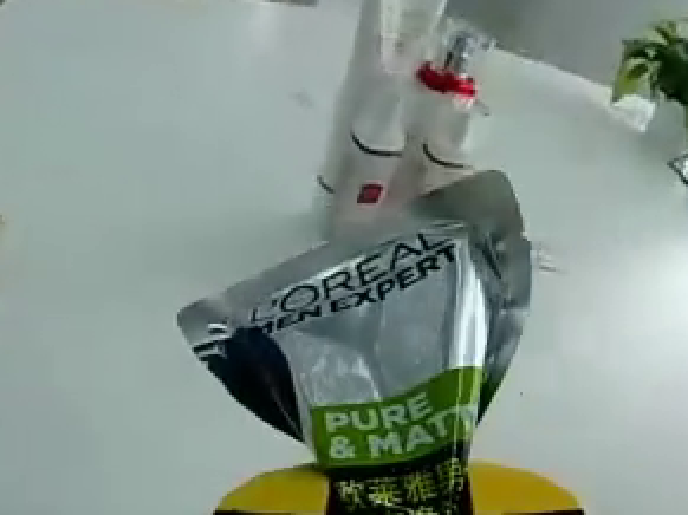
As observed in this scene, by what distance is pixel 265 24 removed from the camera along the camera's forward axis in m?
0.829

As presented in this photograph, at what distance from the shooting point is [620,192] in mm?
636

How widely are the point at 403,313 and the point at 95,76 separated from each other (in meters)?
0.513

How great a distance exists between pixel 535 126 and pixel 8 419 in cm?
79.9

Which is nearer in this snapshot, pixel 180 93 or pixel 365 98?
pixel 365 98

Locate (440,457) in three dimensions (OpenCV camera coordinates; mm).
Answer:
(19, 41, 96)

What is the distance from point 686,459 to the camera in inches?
10.36

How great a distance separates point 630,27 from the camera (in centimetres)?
218.6

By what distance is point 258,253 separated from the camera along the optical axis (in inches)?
12.76

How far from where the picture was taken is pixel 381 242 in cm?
11.9

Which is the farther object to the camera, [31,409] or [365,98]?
[365,98]

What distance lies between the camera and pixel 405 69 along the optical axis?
303mm

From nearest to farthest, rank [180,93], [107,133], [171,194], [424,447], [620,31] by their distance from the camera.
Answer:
1. [424,447]
2. [171,194]
3. [107,133]
4. [180,93]
5. [620,31]

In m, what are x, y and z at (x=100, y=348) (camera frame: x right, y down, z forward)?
(-0.125, 0.047, 0.231)

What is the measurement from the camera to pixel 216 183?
37.5 cm

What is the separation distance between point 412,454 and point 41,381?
0.630ft

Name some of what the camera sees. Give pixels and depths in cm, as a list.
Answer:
- white table [39, 367]: 20.8 cm

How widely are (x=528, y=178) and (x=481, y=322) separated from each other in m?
0.501
